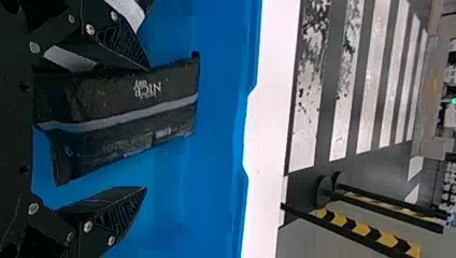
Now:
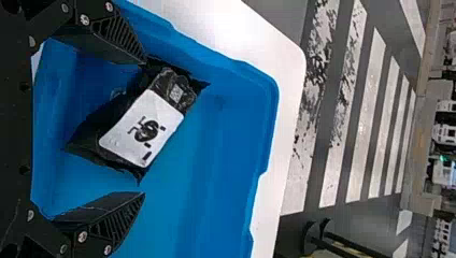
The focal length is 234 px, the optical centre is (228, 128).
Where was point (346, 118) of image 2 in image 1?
[353, 67]
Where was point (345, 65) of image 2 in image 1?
[349, 6]
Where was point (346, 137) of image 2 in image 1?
[354, 86]
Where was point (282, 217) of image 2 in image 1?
[292, 173]
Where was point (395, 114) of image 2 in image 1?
[405, 58]
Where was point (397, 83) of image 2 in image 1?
[407, 23]
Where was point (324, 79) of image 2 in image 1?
[326, 24]
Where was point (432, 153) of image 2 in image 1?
[445, 96]
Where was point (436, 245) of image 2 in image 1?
[446, 187]
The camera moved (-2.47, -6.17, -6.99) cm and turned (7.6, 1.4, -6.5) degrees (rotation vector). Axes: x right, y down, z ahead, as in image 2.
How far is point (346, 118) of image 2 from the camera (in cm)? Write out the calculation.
Match in image 1: (353, 67)
Lens distortion: small
With the camera's turn undone = (353, 67) rotated by (-7.6, -1.4, 6.5) degrees = (347, 113)
Shift in y = 113 - 118 = -5 px, too small to triangulate
Depth ≈ 259.8 cm
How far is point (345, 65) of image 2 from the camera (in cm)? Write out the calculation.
Match in image 1: (349, 6)
Lens distortion: small
With the camera's turn undone = (349, 6) rotated by (-7.6, -1.4, 6.5) degrees = (346, 57)
Shift in y = 57 - 65 = -8 px, too small to triangulate
Depth ≈ 242.7 cm
